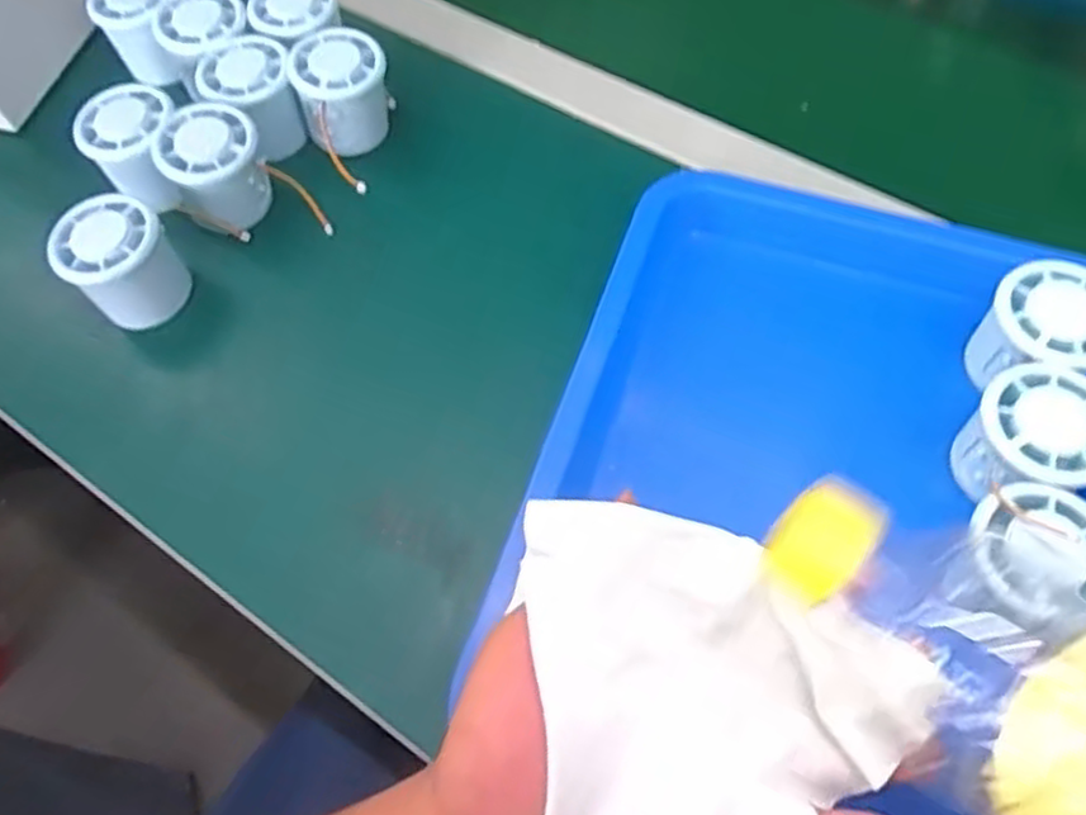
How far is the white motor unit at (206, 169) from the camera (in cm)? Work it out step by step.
Edges: (211, 103), (211, 229)
Physical size ≈ 7.5 cm
Apparent size = 229 - 103 = 126 px
Focal length ≈ 850 px
Depth = focal length × physical size / apparent size = 850 × 7.5 / 126 = 50.6 cm
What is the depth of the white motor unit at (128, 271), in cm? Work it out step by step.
Edges: (66, 211), (182, 310)
Physical size ≈ 8.6 cm
Apparent size = √((182 - 66)² + (310 - 211)²) = 153 px
Depth = focal length × physical size / apparent size = 850 × 8.6 / 153 = 47.8 cm
